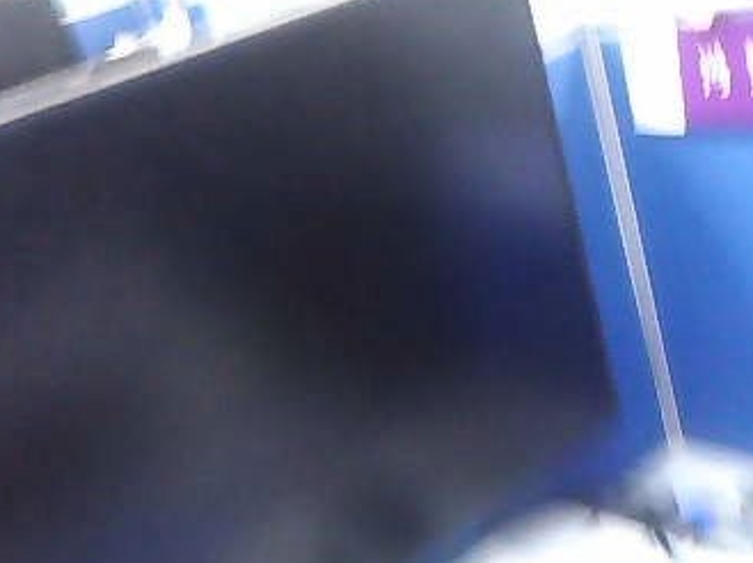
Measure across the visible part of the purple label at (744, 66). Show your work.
Physical size ≈ 8.6 cm
Opposite edges: (740, 12), (749, 124)
Size in pixels = √((749 − 740)² + (124 − 12)²) = 112 px
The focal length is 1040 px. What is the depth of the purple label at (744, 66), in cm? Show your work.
Distance = focal length × physical size ÷ size in pixels = 1040 × 8.6 ÷ 112 = 79.9 cm
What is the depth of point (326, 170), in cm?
57.6
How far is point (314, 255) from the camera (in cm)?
58.3
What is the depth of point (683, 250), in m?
0.971
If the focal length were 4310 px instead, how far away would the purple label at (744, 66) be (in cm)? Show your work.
Distance = focal length × physical size ÷ size in pixels = 4310 × 8.6 ÷ 112 = 330.9 cm
